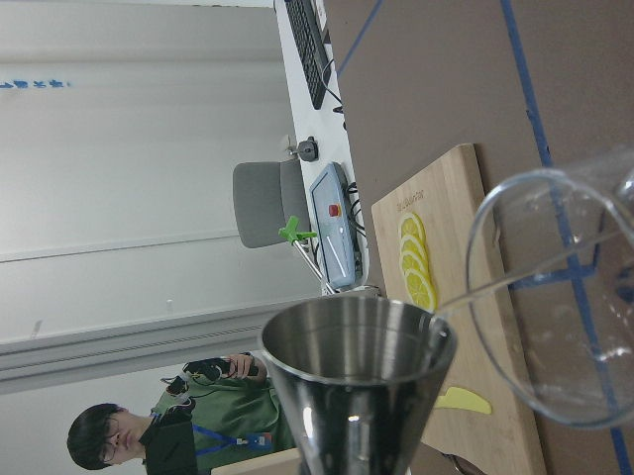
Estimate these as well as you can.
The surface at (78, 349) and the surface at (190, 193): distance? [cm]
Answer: 212.4 cm
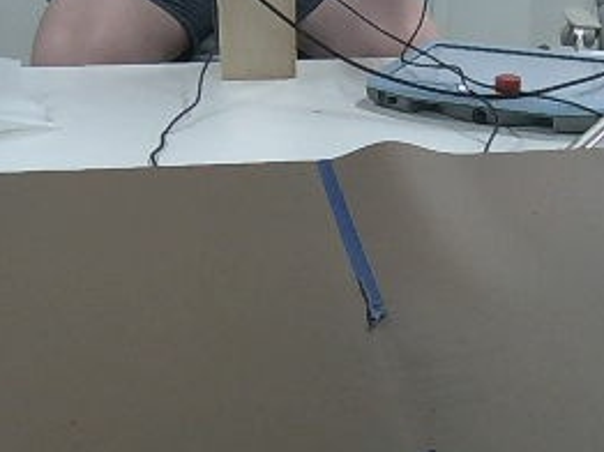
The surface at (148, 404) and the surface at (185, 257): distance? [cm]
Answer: 15.4 cm
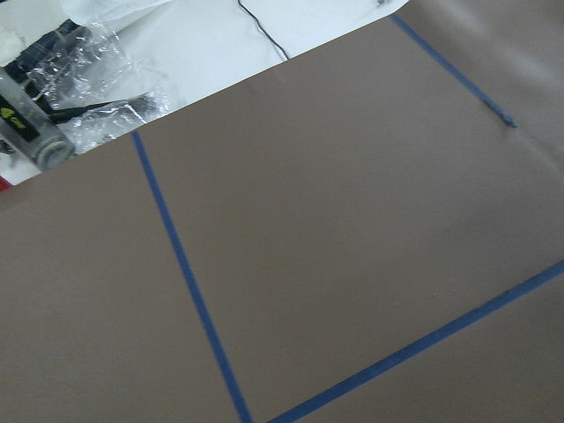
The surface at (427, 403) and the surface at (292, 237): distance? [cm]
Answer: 20.3 cm
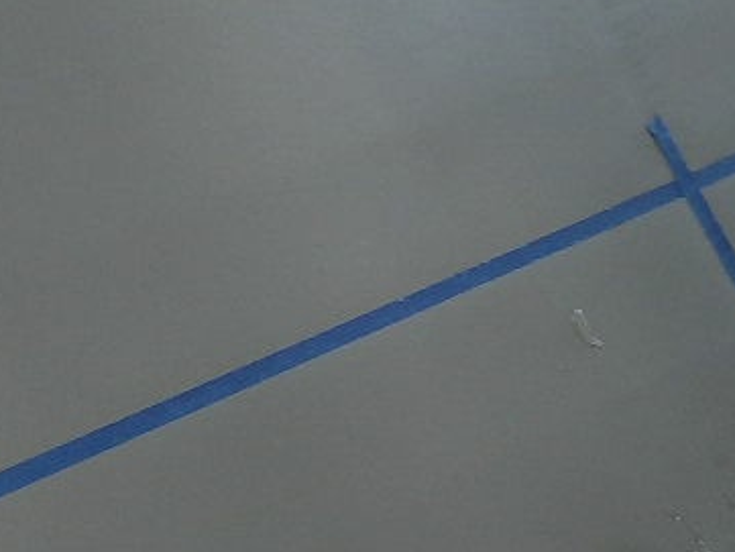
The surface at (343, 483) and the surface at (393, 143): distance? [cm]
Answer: 16.8 cm
